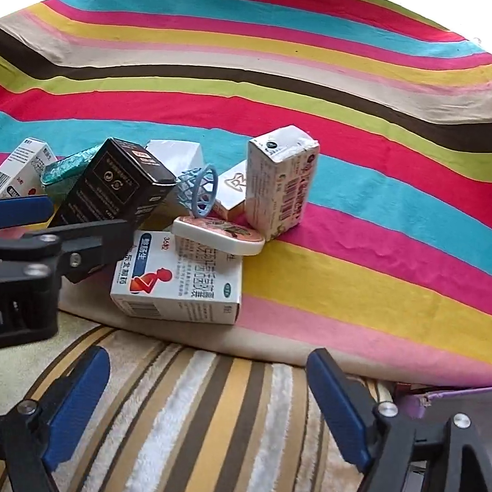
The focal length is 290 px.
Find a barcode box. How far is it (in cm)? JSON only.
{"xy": [171, 278], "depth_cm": 14.5}
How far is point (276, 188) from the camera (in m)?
0.148
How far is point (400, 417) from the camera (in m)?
0.063
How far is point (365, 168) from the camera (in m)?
0.224
